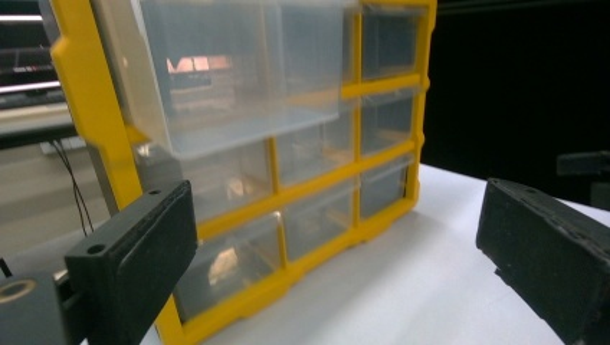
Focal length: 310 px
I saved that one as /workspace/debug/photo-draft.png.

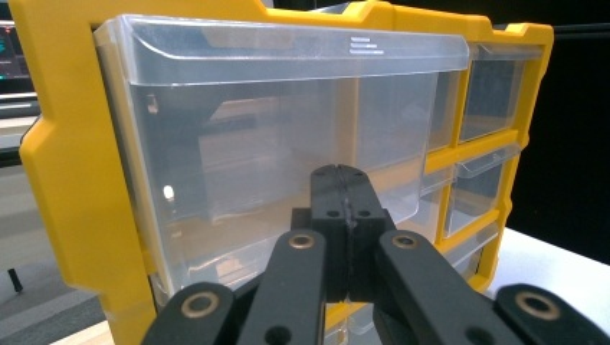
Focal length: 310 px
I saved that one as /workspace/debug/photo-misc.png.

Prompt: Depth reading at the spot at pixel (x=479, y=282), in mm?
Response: 388 millimetres

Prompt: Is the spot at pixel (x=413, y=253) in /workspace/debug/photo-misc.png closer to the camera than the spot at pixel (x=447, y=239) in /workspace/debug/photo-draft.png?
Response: yes

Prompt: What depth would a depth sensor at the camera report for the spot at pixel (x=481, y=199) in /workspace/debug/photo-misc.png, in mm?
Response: 329 millimetres

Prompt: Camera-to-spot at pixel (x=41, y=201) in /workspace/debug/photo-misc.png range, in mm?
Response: 96 millimetres

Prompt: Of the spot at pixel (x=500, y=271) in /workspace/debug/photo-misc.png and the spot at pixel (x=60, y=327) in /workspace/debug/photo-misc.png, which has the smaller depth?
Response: the spot at pixel (x=500, y=271) in /workspace/debug/photo-misc.png

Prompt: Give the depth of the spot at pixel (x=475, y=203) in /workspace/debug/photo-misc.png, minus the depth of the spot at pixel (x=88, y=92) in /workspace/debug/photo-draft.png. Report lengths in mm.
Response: 139 millimetres

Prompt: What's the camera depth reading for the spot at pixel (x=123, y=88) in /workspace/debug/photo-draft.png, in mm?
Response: 186 millimetres

